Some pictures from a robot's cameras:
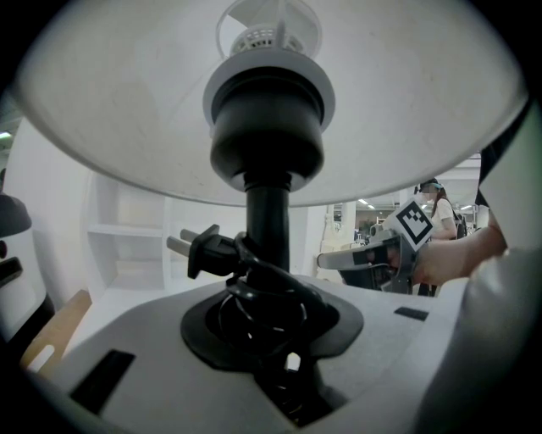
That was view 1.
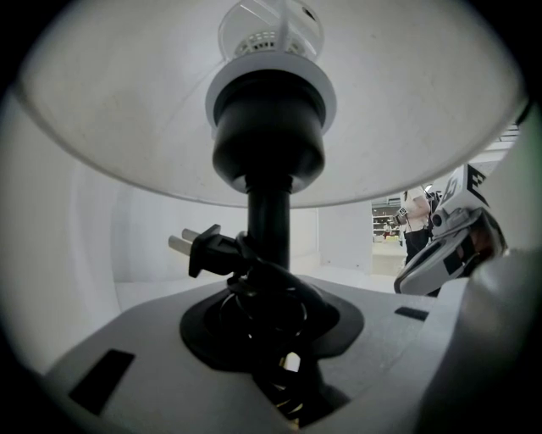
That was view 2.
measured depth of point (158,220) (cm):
20
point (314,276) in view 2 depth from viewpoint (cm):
42
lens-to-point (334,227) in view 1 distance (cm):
136
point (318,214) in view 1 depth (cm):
128
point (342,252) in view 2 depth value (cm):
50
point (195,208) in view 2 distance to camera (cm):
25
